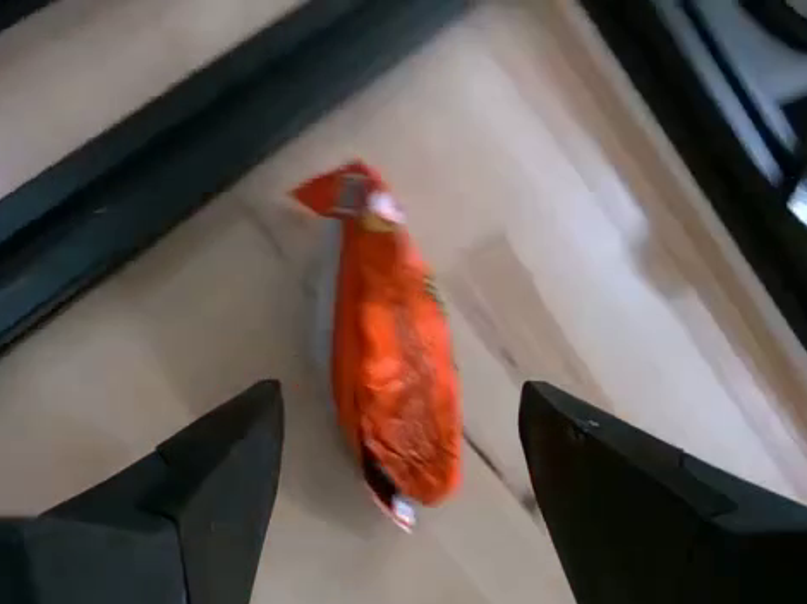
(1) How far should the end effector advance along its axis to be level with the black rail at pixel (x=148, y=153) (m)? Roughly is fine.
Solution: 0.03
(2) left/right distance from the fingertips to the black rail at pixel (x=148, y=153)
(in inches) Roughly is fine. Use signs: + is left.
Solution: +2
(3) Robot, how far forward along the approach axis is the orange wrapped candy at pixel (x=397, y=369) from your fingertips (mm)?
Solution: 13
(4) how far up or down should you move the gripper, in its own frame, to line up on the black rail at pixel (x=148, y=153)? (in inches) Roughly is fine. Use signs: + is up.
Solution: +2
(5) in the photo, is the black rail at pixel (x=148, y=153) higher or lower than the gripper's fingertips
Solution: higher
